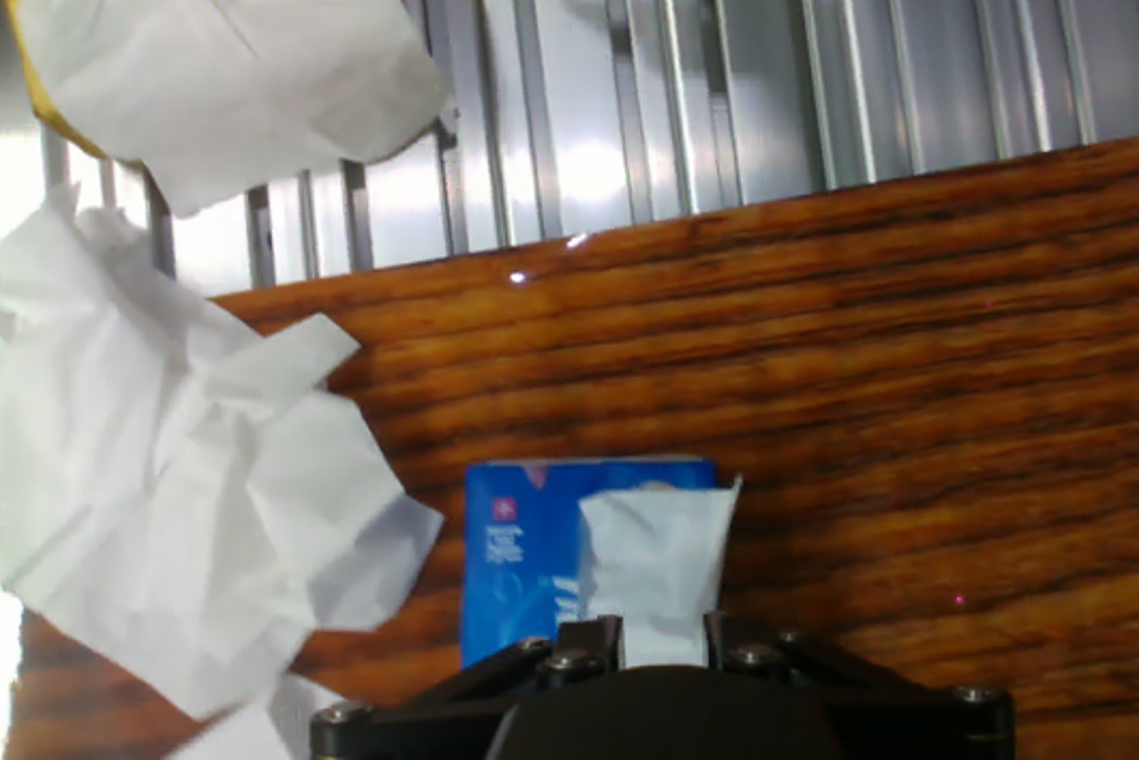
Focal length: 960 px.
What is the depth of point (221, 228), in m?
0.40
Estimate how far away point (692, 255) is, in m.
0.41
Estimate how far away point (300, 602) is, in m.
0.37
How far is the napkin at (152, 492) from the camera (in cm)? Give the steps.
Real span ~ 13.6 cm
Edge pixels: (62, 630), (258, 334)
Span in pixels = sqrt((258 - 62)**2 + (630 - 334)**2) = 355 px
Depth = focal length * real span / span in pixels = 960 * 13.6 / 355 = 36.8 cm
